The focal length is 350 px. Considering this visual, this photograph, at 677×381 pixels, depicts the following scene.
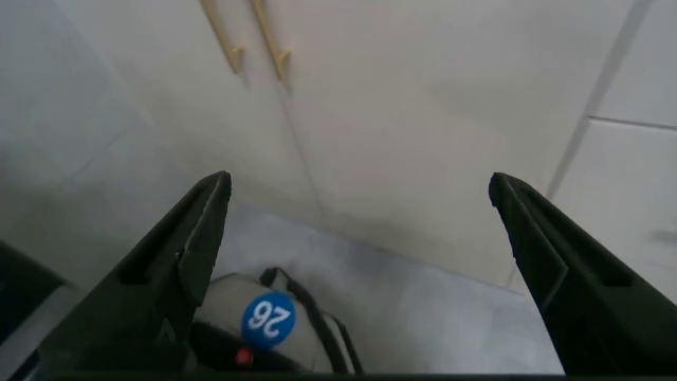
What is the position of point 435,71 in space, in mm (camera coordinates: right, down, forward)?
(94, -113, 330)

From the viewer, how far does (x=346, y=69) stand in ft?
1.230

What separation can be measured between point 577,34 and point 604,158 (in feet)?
0.425

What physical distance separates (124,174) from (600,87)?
2.920ft

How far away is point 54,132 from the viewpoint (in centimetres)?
64.1

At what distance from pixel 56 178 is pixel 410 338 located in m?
0.817

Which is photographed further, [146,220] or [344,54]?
[146,220]

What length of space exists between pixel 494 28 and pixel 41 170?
802mm

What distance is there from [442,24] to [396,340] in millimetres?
685

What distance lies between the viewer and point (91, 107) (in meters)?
0.671

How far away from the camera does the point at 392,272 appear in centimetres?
87.6

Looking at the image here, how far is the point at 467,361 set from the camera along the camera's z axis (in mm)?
725

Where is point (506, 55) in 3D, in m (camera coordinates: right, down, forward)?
(0.143, -0.113, 0.290)

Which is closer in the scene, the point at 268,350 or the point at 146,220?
the point at 268,350

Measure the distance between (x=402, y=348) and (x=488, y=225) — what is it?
1.406ft

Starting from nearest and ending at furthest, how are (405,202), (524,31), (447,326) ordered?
(524,31) → (405,202) → (447,326)

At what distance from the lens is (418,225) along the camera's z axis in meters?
0.547

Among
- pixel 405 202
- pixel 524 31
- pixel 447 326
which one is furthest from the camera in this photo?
pixel 447 326

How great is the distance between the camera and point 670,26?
231mm

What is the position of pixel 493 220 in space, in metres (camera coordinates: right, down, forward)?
(0.208, 0.042, 0.456)

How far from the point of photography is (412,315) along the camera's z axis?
803mm

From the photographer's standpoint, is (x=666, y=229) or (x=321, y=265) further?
(x=321, y=265)

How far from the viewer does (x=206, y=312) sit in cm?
63.8
